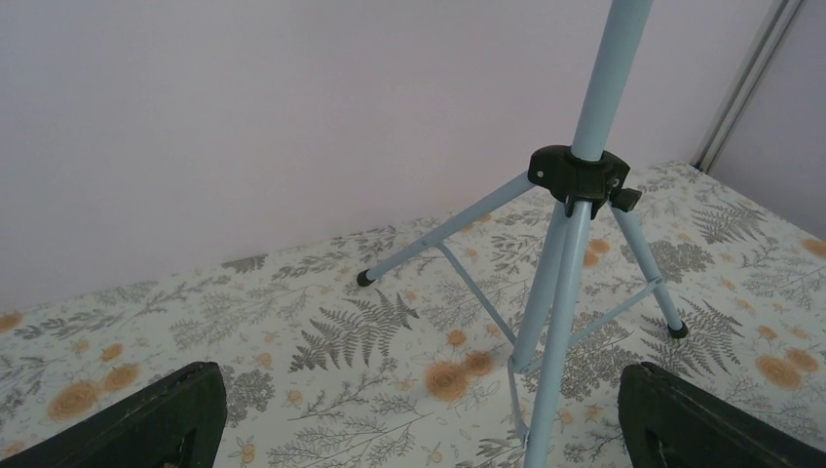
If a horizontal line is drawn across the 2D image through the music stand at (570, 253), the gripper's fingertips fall below it.
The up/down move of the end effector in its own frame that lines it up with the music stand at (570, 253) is 4.8cm down.
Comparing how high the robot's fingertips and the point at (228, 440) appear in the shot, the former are higher.
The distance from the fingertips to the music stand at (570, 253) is 18.7cm.
